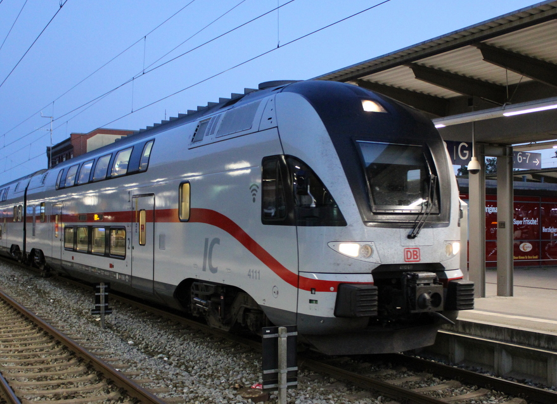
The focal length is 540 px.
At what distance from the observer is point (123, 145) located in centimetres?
1082

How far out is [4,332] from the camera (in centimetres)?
906

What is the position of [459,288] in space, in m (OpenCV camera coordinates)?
(2.07, 0.99, 6.20)

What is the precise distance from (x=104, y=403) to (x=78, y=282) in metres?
10.3

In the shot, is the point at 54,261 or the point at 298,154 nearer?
the point at 298,154

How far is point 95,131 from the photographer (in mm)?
55407

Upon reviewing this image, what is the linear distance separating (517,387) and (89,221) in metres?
9.40

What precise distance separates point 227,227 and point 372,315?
230 cm

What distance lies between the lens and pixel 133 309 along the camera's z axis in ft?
36.0

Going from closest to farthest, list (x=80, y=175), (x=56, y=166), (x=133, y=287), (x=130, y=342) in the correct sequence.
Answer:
(x=130, y=342) → (x=133, y=287) → (x=80, y=175) → (x=56, y=166)

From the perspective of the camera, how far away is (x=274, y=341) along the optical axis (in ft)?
17.2

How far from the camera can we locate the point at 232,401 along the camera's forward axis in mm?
5474

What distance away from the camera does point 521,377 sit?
6.42 metres

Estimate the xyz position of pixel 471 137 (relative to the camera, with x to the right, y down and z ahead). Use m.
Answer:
(4.12, -1.38, 11.58)

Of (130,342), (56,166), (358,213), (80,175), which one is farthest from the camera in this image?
(56,166)

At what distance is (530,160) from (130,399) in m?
11.6

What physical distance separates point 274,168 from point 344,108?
1.06 m

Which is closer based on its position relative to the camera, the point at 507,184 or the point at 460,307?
the point at 460,307

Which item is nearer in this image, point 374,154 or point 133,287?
point 374,154

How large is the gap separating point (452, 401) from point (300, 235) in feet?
7.54

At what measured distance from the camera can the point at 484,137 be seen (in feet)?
36.6

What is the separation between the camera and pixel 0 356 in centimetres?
738

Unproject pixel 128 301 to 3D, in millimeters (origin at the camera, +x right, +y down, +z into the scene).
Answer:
(-3281, 2180, 11576)
